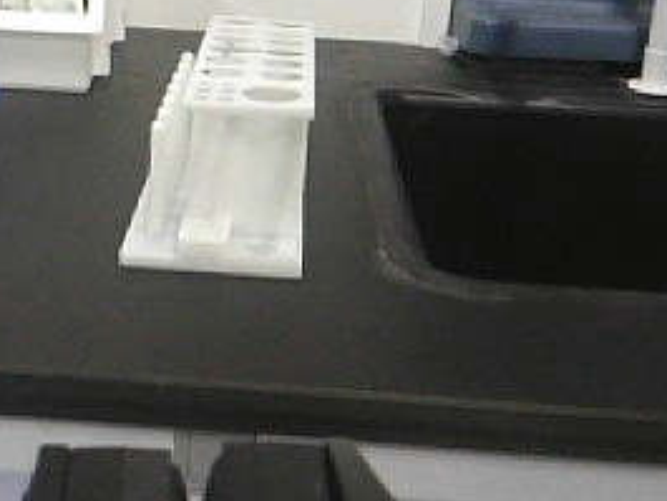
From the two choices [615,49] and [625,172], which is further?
[615,49]

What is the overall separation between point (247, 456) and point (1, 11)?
0.893 m

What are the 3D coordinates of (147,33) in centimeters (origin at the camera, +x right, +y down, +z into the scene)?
(-18.3, -21.3, 120.9)

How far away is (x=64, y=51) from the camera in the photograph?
974 mm

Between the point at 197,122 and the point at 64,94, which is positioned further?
the point at 64,94

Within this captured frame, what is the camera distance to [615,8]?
122.1cm

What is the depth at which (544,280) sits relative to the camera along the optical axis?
3.664ft

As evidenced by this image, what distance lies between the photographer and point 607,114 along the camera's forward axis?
1.070m

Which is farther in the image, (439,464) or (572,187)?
(572,187)

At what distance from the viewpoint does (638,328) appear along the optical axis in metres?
0.657

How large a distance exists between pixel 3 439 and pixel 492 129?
604 mm

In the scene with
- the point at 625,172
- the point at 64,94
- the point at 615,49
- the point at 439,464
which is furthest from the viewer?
the point at 615,49

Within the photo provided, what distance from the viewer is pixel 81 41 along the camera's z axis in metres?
0.967

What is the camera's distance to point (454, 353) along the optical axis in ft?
2.002

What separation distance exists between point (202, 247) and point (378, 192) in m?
0.179

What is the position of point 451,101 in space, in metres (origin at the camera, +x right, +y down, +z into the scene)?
(0.099, -0.125, 1.065)

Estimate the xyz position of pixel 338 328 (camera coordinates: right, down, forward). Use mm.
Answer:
(2, 39, 625)

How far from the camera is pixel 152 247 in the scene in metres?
0.680

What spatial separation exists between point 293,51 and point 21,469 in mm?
304

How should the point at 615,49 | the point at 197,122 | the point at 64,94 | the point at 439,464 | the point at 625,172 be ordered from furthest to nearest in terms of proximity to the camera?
1. the point at 615,49
2. the point at 625,172
3. the point at 64,94
4. the point at 197,122
5. the point at 439,464

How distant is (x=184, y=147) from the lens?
0.707 m

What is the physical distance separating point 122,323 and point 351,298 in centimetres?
12.4

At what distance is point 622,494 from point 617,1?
0.738 m
